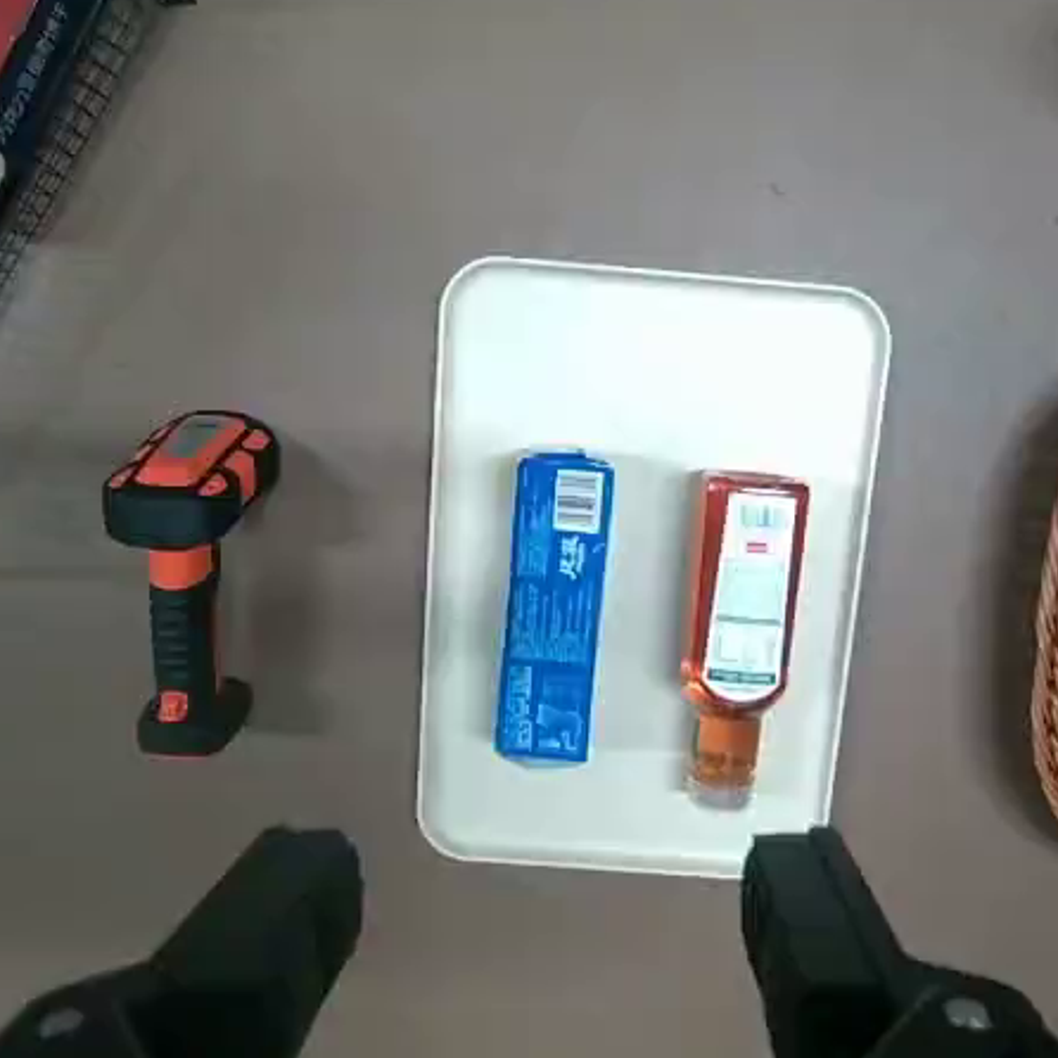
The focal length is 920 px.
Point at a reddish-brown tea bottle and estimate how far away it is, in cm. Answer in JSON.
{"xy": [748, 613], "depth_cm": 51.5}
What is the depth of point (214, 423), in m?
0.531
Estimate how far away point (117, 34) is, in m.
0.504
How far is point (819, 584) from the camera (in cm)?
57.3
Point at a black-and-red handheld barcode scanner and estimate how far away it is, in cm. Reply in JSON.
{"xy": [190, 577], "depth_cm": 49.7}
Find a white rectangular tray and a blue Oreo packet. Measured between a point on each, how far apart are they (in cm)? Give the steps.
White rectangular tray: pixel (644, 802), depth ≈ 60.0 cm
Blue Oreo packet: pixel (553, 603), depth ≈ 51.8 cm
Gap in the image plane ≈ 14.4 cm
Depth gap = 60.0 − 51.8 = 8.2 cm
Total distance = √(gap in the image plane² + depth gap²) = √(14.4² + 8.2²) = 16.6 cm
